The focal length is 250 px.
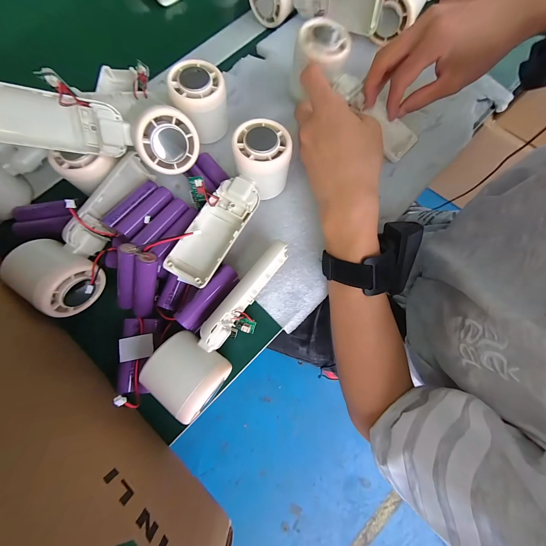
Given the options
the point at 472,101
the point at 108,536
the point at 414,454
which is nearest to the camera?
the point at 108,536

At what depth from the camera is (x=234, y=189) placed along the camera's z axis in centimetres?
23.2

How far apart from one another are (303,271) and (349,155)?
113mm

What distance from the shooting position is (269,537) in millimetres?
794

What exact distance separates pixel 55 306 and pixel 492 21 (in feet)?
1.448

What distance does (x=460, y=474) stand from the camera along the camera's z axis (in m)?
0.157

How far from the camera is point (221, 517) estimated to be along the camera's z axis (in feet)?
0.680

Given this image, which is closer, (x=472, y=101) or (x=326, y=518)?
(x=472, y=101)

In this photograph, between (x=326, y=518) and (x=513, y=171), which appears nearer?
(x=513, y=171)

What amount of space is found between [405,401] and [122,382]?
256 millimetres

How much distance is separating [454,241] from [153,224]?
1.041 feet

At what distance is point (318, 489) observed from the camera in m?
0.824

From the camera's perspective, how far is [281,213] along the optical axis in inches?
10.50

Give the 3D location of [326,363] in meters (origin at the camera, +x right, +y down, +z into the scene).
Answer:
(0.095, 0.161, 0.439)

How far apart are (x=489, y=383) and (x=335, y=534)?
0.978 meters

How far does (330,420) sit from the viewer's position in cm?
88.5

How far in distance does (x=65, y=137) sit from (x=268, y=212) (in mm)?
193

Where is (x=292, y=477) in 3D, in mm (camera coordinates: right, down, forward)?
(65, 697, 845)

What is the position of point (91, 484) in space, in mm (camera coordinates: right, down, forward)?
(-108, 126, 147)

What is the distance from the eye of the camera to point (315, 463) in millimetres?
851

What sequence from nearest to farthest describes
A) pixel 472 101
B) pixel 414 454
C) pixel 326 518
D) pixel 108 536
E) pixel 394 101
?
1. pixel 108 536
2. pixel 414 454
3. pixel 394 101
4. pixel 472 101
5. pixel 326 518

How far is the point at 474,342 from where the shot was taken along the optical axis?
0.636 ft

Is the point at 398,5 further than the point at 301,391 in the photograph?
No
